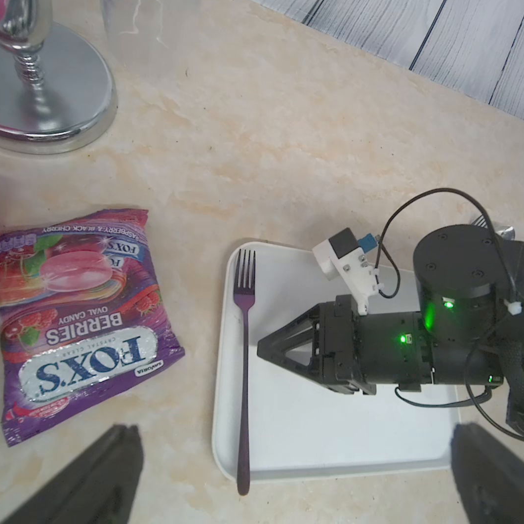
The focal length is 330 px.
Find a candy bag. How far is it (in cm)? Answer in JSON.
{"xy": [88, 337], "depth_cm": 26.4}
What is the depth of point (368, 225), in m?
0.461
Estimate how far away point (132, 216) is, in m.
0.318
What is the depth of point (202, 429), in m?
0.300
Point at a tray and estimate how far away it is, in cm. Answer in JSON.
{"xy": [321, 434], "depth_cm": 33.9}
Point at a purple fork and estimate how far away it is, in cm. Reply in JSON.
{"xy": [246, 259], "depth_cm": 36.7}
